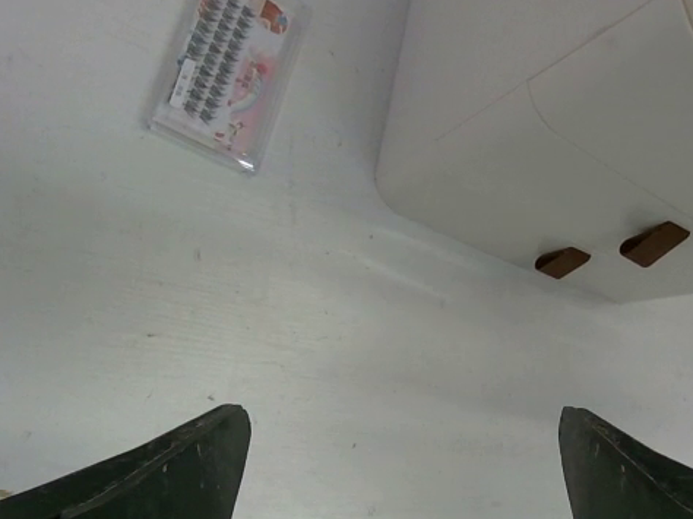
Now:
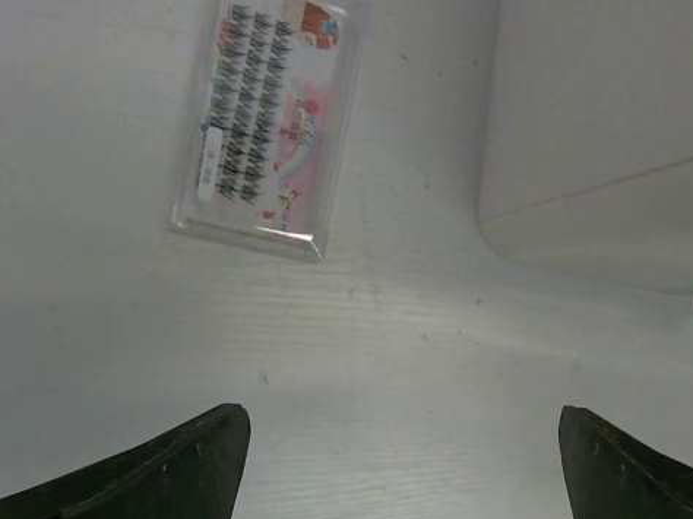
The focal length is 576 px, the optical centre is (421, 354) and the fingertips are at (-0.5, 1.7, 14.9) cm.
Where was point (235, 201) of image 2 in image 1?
[195, 119]
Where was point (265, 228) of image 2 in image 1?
[215, 143]
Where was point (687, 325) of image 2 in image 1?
[523, 284]
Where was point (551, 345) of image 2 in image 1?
[424, 284]
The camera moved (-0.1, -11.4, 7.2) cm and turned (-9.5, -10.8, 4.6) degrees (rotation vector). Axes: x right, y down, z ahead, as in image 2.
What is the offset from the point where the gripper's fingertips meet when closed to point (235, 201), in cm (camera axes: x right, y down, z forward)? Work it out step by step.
Same point in image 1: (195, 119)
Lens distortion: small
With the camera's turn undone = (195, 119) rotated by (9.5, 10.8, -4.6) degrees = (278, 32)
Parallax in y = 32 − 201 = -169 px
Pixels from centre = 32 − 354 = -322 px
Depth = (focal length × move down − pixels from centre × move ahead) ÷ parallax = (576 × (-11.4) − (-322) × 7.2) ÷ (-169) = (-6566.4 − (-2318.4)) ÷ (-169) = -4248 ÷ (-169) = 25.1 cm
Right of the camera = (x − centre x) × depth ÷ focal length = (235 − 421) × 25.1 ÷ 576 = -8.1 cm
Down from the camera = (y − centre y) × depth ÷ focal length = (201 − 354) × 25.1 ÷ 576 = -6.7 cm
Offset = (right, down, depth) − fingertips = (-8.1, -6.7, 25.1) − (-0.5, 1.7, 14.9) = (-7.6, -8.4, 10.2) cm
Between the fingers? no
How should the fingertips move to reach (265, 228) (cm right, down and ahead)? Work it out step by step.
Same point in image 1: (215, 143)
Lens distortion: small
With the camera's turn undone = (215, 143) rotated by (9.5, 10.8, -4.6) degrees = (300, 55)
Parallax in y = 55 − 228 = -173 px
Pixels from centre = 55 − 354 = -299 px
Depth = (focal length × move down − pixels from centre × move ahead) ÷ parallax = (576 × (-11.4) − (-299) × 7.2) ÷ (-173) = (-6566.4 − (-2152.8)) ÷ (-173) = -4413.6 ÷ (-173) = 25.5 cm
Right of the camera = (x − centre x) × depth ÷ focal length = (265 − 421) × 25.5 ÷ 576 = -6.9 cm
Down from the camera = (y − centre y) × depth ÷ focal length = (228 − 354) × 25.5 ÷ 576 = -5.6 cm
Offset = (right, down, depth) − fingertips = (-6.9, -5.6, 25.5) − (-0.5, 1.7, 14.9) = (-6.4, -7.3, 10.6) cm
Between the fingers? no
